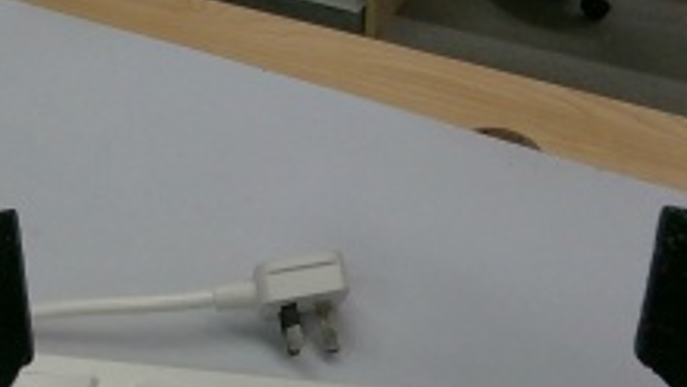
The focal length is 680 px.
more distant: point (501, 176) or the plug = Point (501, 176).
distance camera to point (188, 313) = 28 centimeters.
